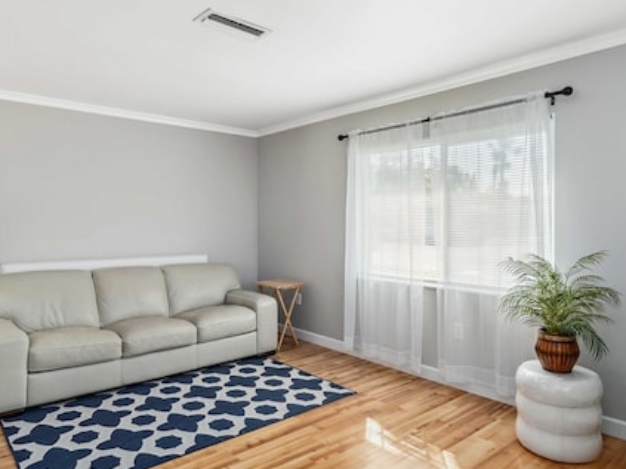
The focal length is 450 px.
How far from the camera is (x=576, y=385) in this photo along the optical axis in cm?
244

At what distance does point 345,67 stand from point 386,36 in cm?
62

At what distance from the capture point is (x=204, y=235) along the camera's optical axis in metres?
5.33

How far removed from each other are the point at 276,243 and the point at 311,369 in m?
1.85

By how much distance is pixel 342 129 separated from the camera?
466 centimetres

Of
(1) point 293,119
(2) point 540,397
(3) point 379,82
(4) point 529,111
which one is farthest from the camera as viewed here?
(1) point 293,119

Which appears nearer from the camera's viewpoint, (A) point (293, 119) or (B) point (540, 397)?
(B) point (540, 397)

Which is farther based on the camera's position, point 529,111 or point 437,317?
point 437,317

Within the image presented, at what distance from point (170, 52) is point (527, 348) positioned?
3254 mm

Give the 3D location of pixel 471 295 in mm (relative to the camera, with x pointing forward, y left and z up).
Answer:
(3480, -1256, -478)

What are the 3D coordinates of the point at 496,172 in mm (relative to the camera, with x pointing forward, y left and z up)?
(3271, -1373, 464)

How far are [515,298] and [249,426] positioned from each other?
2.01m

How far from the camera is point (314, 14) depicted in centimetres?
251

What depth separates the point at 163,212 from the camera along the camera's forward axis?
5009 millimetres

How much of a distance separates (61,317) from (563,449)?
3857 mm

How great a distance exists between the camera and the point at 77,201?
4459mm

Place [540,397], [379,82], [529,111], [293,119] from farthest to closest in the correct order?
[293,119] → [379,82] → [529,111] → [540,397]

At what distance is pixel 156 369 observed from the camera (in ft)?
12.3

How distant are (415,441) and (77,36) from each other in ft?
10.8

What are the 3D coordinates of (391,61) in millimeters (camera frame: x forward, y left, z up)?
(3230, -579, 1268)

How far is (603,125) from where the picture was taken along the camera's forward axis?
9.11 feet

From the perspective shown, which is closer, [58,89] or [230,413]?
[230,413]

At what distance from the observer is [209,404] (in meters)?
3.32
